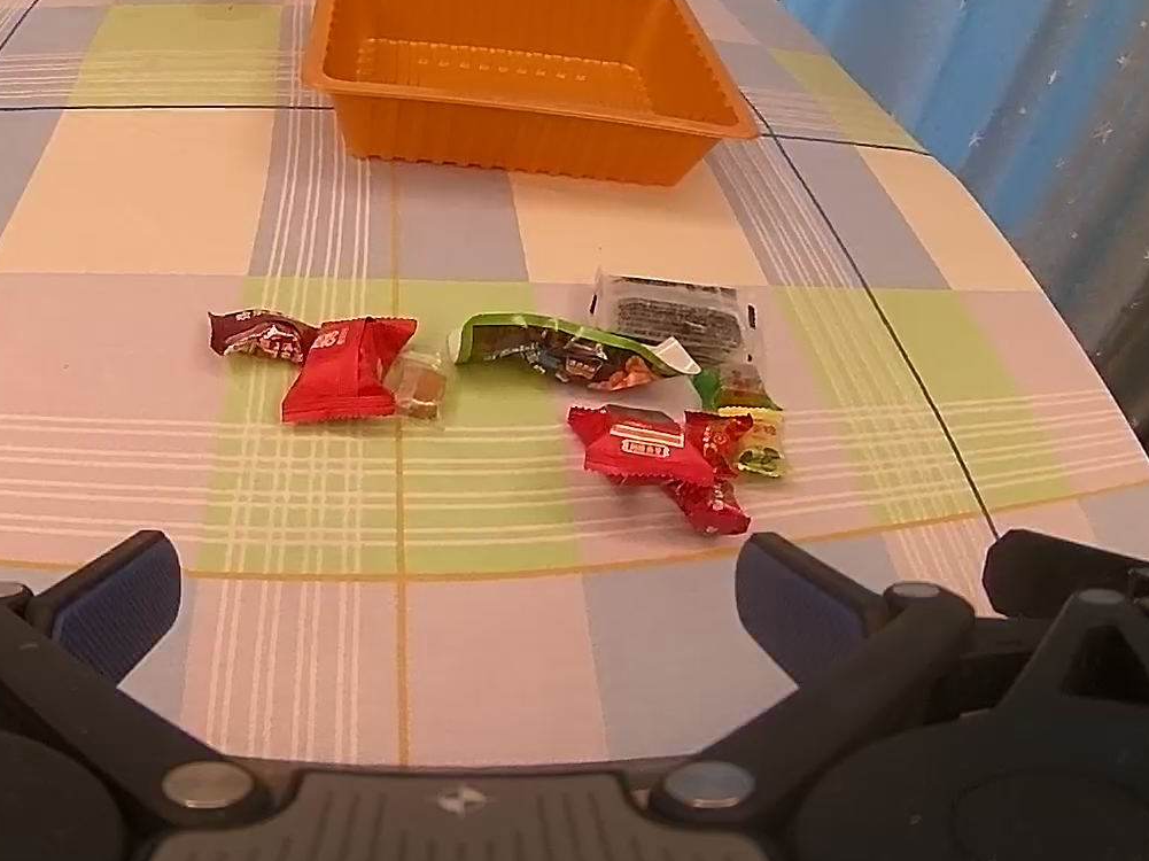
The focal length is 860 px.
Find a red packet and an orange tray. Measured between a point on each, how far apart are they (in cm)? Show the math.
Red packet: at (351, 354), depth ≈ 36.1 cm
Orange tray: at (440, 57), depth ≈ 61.9 cm
Offset in the image plane ≈ 21.6 cm
Depth offset = 61.9 - 36.1 = 25.8 cm
Straight-line distance = √(offset in the image plane² + depth offset²) = √(21.6² + 25.8²) = 33.6 cm
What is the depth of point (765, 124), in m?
0.624
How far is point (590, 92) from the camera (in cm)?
61.0
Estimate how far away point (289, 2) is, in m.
0.677
